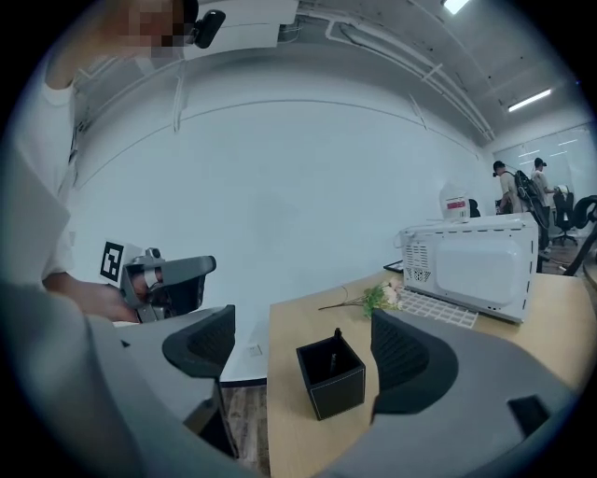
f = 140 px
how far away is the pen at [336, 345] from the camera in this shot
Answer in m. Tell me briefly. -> 0.223 m, roughly.
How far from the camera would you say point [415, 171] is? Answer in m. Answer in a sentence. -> The depth is 1.061 m.
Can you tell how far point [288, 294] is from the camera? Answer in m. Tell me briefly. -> About 0.839 m from the camera.
